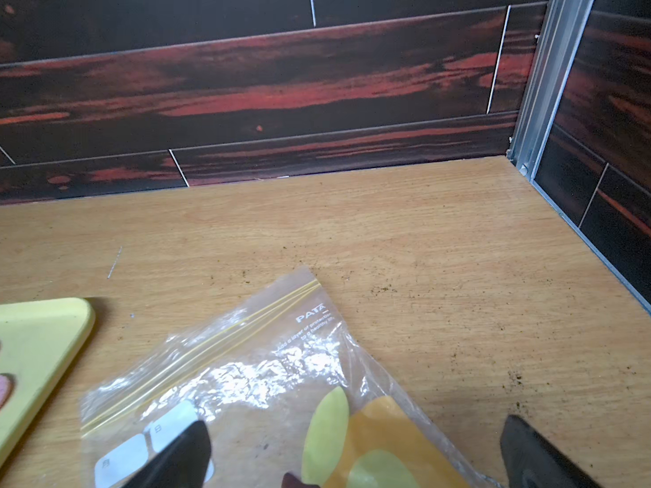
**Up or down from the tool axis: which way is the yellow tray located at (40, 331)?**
Go down.

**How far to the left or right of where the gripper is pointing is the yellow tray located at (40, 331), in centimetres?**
About 26.3 centimetres left.

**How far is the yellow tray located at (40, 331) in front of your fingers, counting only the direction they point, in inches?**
5.4 inches along the approach axis.

